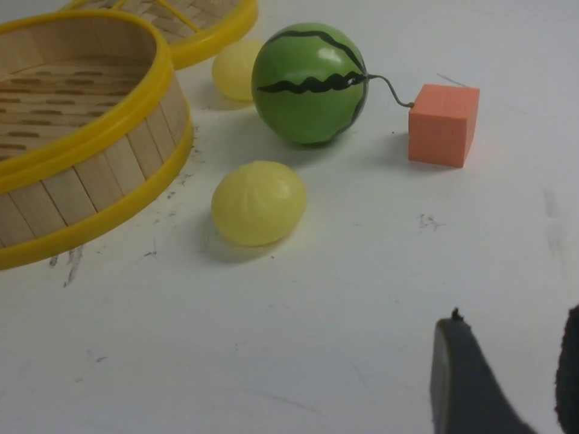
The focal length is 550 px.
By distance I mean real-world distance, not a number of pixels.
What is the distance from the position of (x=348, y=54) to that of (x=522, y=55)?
0.168 metres

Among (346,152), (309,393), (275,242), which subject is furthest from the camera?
(346,152)

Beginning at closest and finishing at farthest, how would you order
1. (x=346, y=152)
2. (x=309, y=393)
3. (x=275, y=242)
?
1. (x=309, y=393)
2. (x=275, y=242)
3. (x=346, y=152)

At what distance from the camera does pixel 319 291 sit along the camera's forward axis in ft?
0.927

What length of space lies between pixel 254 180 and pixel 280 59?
8.1 cm

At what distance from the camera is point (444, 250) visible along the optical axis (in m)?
0.289

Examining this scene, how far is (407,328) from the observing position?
258mm

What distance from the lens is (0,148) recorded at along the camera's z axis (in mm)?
382

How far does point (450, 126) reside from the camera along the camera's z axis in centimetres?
31.7

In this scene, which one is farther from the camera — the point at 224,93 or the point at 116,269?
the point at 224,93

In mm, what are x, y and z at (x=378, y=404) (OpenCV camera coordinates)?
(38, 80, 233)

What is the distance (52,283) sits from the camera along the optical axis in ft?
1.045

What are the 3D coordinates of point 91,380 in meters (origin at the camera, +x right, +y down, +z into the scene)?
(-0.095, 0.079, 0.265)

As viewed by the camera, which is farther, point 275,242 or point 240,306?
point 275,242

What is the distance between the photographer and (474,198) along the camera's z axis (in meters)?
0.315

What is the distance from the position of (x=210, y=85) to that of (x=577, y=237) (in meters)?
0.306

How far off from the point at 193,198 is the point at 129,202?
0.130 ft

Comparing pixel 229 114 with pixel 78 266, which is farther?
pixel 229 114

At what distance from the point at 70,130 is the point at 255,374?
0.760ft

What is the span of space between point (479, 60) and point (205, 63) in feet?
0.758

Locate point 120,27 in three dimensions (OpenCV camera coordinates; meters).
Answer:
(-0.131, -0.147, 0.432)

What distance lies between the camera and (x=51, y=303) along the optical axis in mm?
307

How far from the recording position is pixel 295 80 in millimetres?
327
